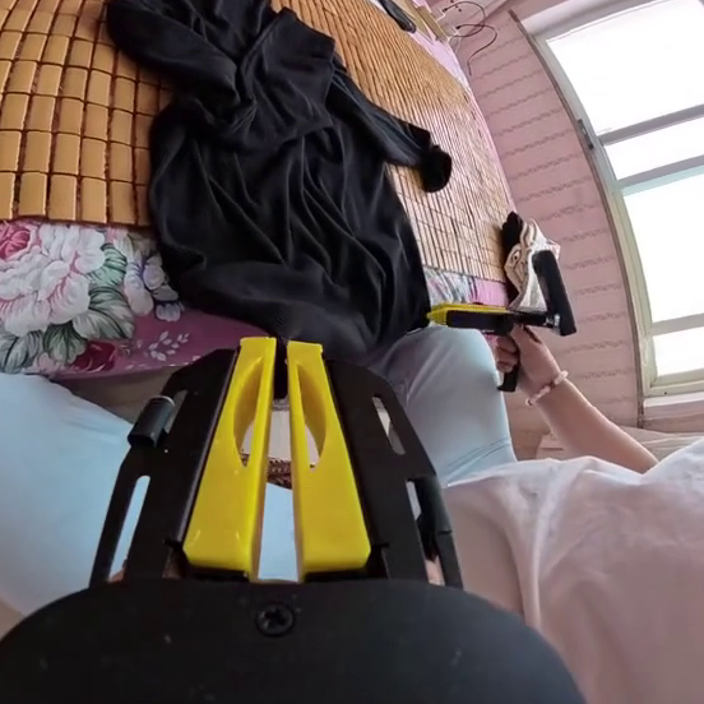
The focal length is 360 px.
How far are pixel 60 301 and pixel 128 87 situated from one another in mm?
225

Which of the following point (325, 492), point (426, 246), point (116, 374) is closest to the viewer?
point (325, 492)

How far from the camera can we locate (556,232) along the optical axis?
1840 mm

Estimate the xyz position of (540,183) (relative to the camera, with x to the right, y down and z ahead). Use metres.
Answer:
(1.130, -0.950, 1.818)

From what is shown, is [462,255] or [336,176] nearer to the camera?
[336,176]

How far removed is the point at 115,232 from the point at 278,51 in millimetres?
389

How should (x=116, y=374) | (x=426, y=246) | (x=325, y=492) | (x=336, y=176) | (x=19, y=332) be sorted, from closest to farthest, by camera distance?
(x=325, y=492)
(x=19, y=332)
(x=116, y=374)
(x=336, y=176)
(x=426, y=246)

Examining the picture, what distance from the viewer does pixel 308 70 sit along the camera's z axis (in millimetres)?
419

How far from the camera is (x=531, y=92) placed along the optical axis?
1672 millimetres

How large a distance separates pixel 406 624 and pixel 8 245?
303 millimetres

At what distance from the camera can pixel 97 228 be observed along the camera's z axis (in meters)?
0.223

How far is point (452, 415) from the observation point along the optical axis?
0.528 meters

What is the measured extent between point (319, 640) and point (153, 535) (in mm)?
37

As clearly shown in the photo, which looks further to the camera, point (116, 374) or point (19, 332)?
point (116, 374)

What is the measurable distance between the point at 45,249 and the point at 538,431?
2.166m

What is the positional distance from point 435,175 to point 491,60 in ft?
6.310

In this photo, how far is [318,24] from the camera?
0.525 meters

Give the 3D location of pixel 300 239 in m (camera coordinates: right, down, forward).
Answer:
(-0.056, -0.127, 0.385)

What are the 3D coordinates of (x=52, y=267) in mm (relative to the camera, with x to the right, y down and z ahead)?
(-216, -62, 195)

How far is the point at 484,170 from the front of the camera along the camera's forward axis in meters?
1.120

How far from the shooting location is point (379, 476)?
7.9cm

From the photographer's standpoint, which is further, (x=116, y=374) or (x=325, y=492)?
(x=116, y=374)

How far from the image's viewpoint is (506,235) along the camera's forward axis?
104.0 cm
